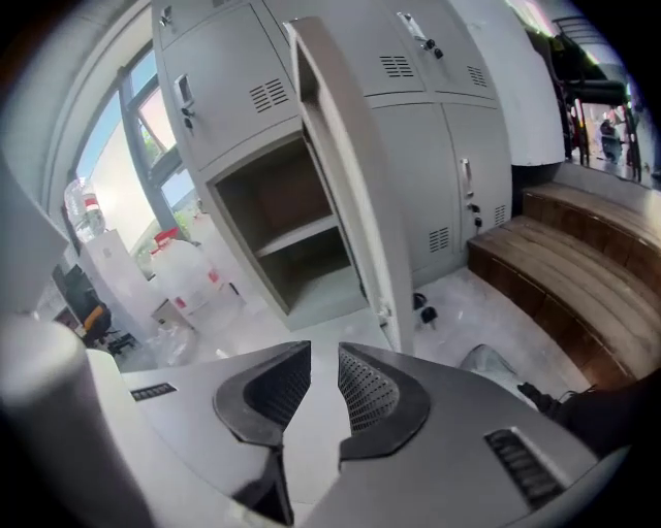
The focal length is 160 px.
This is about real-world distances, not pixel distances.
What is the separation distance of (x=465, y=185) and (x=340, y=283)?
0.476 meters

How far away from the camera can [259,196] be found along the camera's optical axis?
50.7 centimetres

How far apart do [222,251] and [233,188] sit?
0.839 ft

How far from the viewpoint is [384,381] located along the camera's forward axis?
0.062 meters

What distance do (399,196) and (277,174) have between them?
0.402 meters

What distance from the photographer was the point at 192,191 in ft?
2.870

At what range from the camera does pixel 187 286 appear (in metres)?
0.537

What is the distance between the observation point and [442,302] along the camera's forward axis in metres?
0.405

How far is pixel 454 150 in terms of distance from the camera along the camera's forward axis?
269 mm

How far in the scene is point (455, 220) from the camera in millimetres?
363

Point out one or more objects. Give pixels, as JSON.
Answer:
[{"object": "open door", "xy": [342, 156]}]

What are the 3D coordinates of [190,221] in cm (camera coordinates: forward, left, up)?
(98.2, 108.9, 35.9)

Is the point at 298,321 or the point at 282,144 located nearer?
the point at 282,144

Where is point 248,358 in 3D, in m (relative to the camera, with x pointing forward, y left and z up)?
(0.074, 0.044, -0.052)

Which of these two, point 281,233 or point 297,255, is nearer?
point 281,233

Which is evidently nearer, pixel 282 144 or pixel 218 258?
pixel 282 144

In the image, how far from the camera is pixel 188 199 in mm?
900

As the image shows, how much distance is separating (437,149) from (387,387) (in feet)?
1.489
